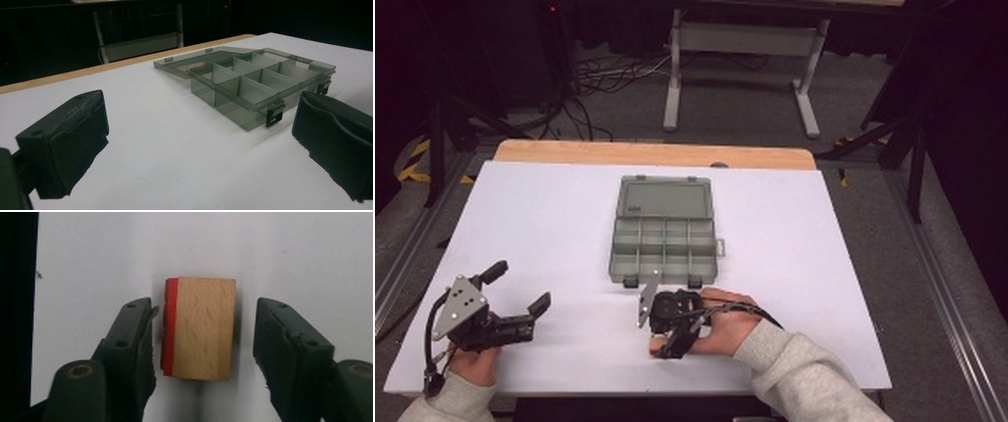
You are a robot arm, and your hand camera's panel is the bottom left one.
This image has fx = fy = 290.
the small wooden block located at (199, 328)_width: 2.4 centimeters
physical length of the small wooden block located at (199, 328): 3.5 centimeters
